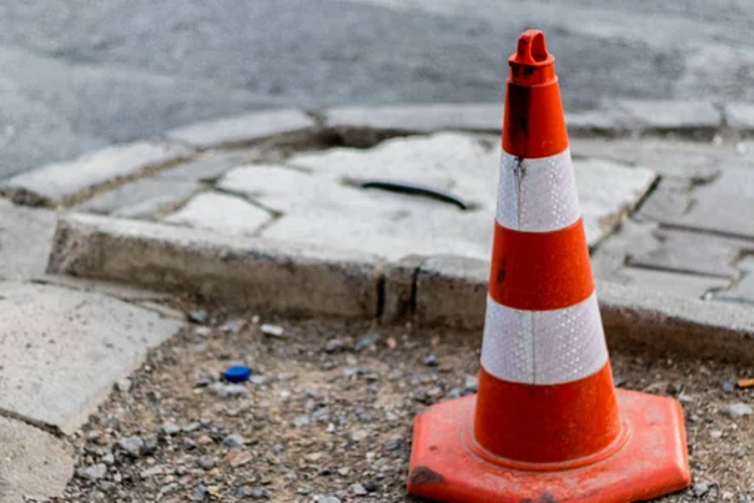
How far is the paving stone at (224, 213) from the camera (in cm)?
403.1
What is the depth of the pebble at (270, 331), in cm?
346.5
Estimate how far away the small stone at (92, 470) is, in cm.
277.5
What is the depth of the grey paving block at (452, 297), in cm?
338.1
